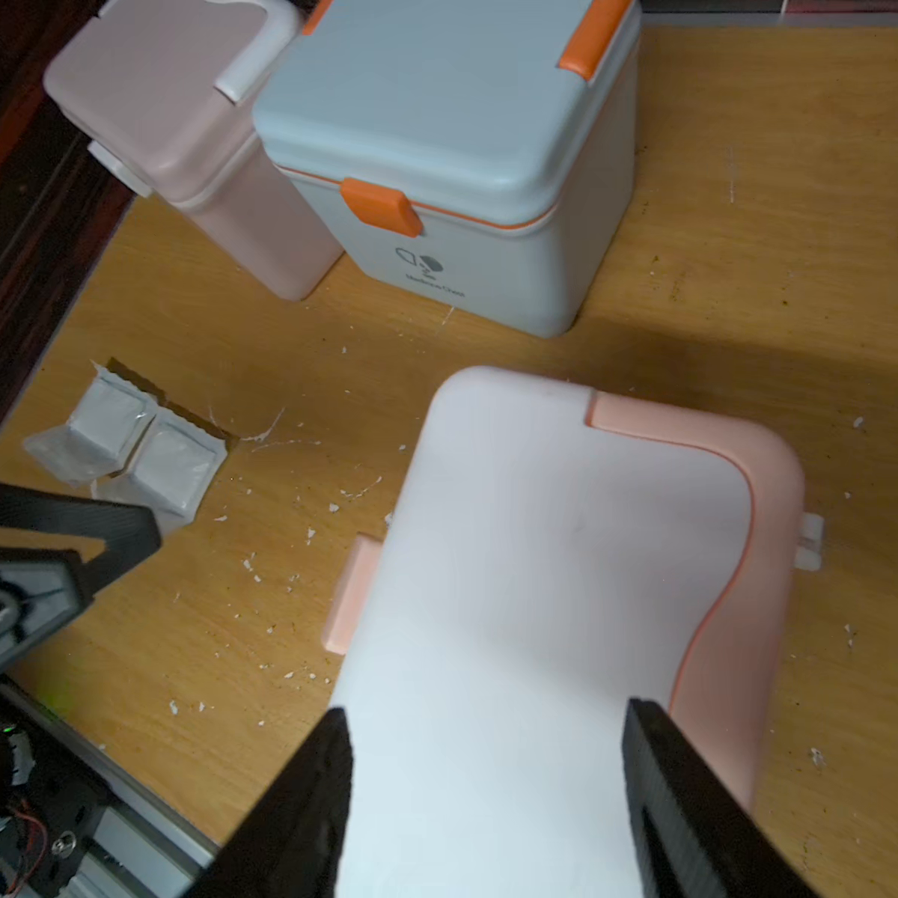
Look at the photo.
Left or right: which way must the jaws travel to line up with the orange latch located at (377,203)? Left
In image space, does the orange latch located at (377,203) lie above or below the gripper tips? Above
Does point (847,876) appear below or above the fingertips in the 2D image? Below
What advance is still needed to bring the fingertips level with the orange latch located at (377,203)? About 262 millimetres
